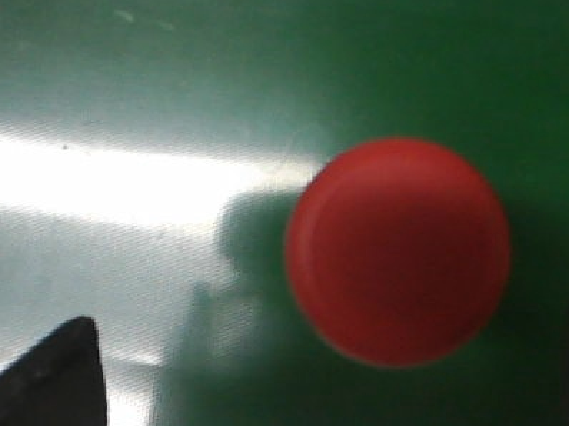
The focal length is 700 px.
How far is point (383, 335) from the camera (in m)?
0.132
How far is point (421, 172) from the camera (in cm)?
13.6
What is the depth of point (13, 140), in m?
0.191
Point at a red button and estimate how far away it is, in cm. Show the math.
Position in the image: (396, 256)
Edges: (319, 331), (478, 173)
Size in pixels = √((478 − 319)² + (331 − 173)²) = 224 px
Actual size ≈ 4.4 cm
Depth = focal length × actual size ÷ size in pixels = 700 × 4.4 ÷ 224 = 13.8 cm
